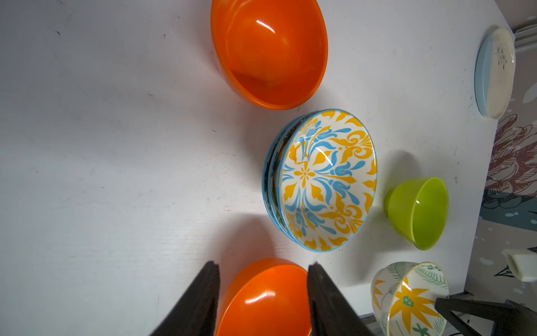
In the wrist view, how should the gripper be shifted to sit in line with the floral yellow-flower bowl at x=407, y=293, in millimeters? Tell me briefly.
The move is 225 millimetres right and 217 millimetres down.
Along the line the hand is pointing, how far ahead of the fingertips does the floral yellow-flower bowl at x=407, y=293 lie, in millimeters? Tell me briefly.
117 millimetres more.
